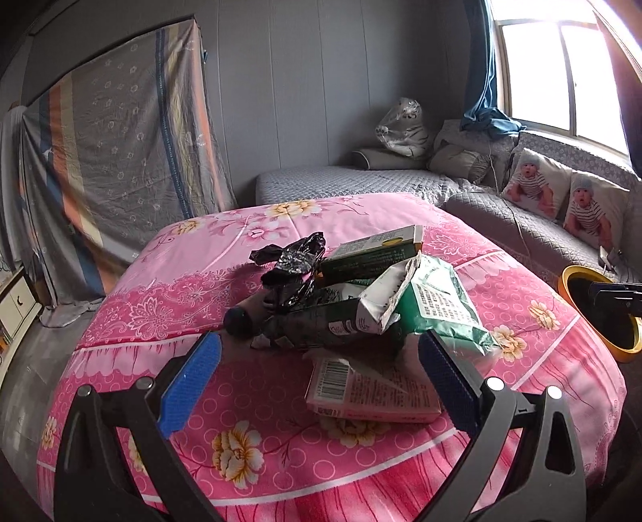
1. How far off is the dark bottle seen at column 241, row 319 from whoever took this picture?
9.3in
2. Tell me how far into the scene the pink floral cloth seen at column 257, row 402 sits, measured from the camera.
6.8in
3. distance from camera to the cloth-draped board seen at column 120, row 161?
38.4in
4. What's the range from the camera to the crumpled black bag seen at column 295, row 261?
7.9in
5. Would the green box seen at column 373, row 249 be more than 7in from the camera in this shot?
yes
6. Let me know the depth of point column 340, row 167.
72.1in
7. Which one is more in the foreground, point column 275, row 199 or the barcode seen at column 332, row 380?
the barcode seen at column 332, row 380
